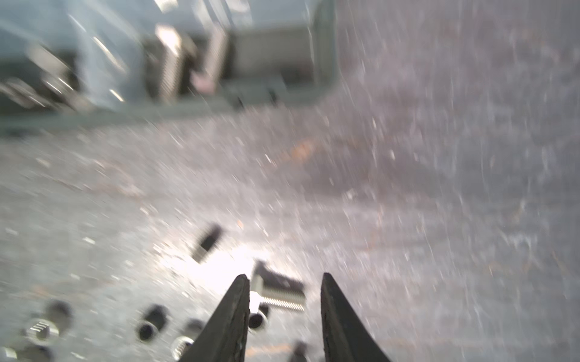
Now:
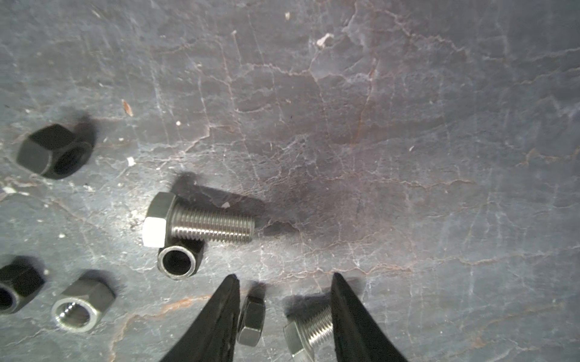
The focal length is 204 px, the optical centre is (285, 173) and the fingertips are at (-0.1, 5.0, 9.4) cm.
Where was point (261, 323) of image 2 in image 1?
out of view
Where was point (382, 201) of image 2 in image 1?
[390, 291]
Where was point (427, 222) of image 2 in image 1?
[423, 309]
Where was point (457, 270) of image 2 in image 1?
[450, 350]
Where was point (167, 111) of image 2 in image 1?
[261, 227]
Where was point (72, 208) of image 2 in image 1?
[195, 277]
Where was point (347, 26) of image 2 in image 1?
[364, 188]
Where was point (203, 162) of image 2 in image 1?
[276, 255]
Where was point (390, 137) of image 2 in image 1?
[392, 250]
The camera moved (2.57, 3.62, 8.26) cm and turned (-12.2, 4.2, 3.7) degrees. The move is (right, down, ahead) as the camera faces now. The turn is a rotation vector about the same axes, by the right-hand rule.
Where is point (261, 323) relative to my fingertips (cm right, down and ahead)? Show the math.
Match in image 1: out of view, so can't triangulate
Estimated depth ≈ 11.5 cm
Right of the camera ≈ -1.3 cm
Down from the camera ≈ 8.0 cm
From the fingertips = (right, down, depth) - fingertips = (-1.3, 8.0, 11.5) - (-0.1, 5.0, 9.4) = (-1.2, 3.0, 2.1) cm
Between the fingers? no
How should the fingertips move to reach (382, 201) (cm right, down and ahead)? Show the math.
Match in image 1: (390, 291)
Lens distortion: small, but non-square pixels can throw off triangulation
Estimated depth ≈ 12.2 cm
Right of the camera = (x - centre x) · depth / focal length = (382 - 285) · 12.2 / 204 = 5.8 cm
Down from the camera = (y - centre y) · depth / focal length = (201 - 173) · 12.2 / 204 = 1.7 cm
From the fingertips = (right, down, depth) - fingertips = (5.8, 1.7, 12.2) - (-0.1, 5.0, 9.4) = (5.9, -3.3, 2.8) cm
Between the fingers? no
